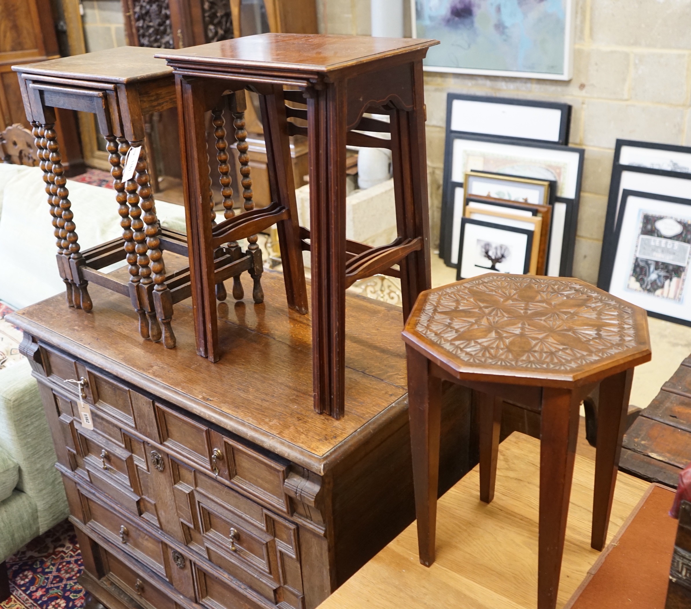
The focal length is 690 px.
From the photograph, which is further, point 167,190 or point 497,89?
point 167,190

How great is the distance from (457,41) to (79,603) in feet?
9.20

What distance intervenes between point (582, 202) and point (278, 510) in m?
2.29

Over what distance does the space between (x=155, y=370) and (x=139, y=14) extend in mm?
3666

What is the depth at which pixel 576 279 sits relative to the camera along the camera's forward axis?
3.93 ft

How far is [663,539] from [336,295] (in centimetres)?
70

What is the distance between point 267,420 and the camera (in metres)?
1.30

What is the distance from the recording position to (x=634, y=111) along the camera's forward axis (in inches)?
112

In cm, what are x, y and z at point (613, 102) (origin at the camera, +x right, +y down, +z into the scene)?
(113, -85, 289)

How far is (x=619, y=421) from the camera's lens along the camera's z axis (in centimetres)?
109

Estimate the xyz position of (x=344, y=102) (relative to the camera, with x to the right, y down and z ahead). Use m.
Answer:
(0.00, -0.33, 1.11)

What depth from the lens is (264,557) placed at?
1449 mm

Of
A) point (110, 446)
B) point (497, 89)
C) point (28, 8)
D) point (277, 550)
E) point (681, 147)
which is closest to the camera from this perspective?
point (277, 550)

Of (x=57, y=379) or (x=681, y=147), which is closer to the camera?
(x=57, y=379)

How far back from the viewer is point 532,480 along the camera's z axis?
1457 millimetres

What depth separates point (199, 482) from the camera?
1514 mm

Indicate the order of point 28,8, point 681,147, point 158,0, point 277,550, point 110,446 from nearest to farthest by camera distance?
1. point 277,550
2. point 110,446
3. point 681,147
4. point 158,0
5. point 28,8

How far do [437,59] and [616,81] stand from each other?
86 cm

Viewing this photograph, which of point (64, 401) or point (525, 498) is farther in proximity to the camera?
point (64, 401)

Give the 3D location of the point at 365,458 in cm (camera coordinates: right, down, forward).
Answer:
(4, 30, 133)

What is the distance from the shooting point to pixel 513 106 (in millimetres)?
3145

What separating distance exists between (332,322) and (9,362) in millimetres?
1895

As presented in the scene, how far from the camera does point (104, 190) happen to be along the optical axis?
287cm
